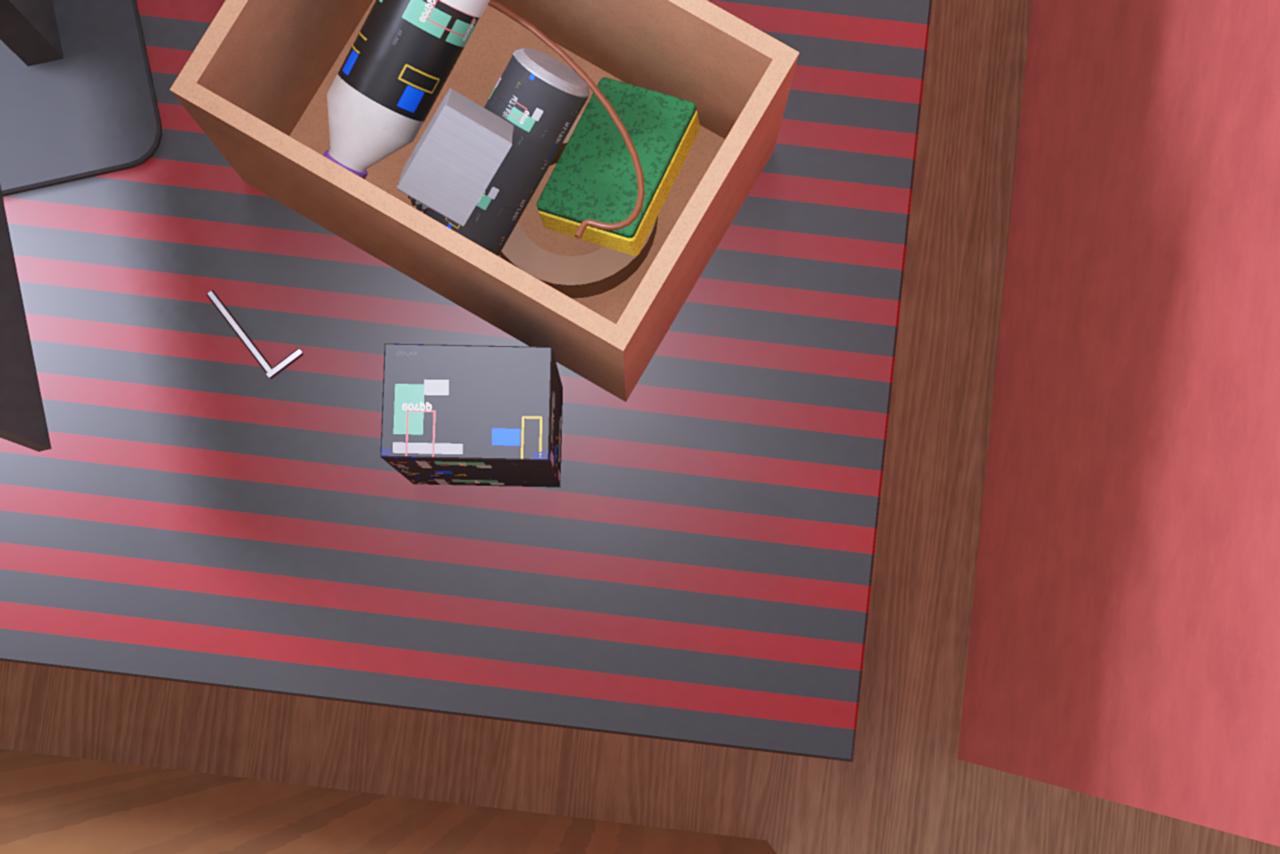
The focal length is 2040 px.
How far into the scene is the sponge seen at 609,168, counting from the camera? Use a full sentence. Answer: Judging by eye, the sponge seen at 609,168 is 1.29 metres from the camera.
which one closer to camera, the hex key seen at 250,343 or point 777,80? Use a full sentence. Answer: Comparing the hex key seen at 250,343 and point 777,80, the smaller distance from the camera belongs to point 777,80.
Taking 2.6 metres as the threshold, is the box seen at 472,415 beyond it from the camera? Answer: No.
